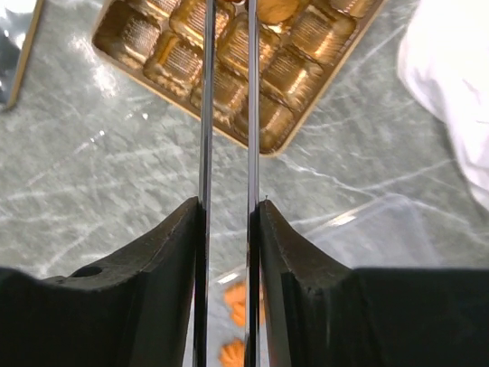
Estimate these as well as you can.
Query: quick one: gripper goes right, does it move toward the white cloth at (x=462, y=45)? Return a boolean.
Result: true
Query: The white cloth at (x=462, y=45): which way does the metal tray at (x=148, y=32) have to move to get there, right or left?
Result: right
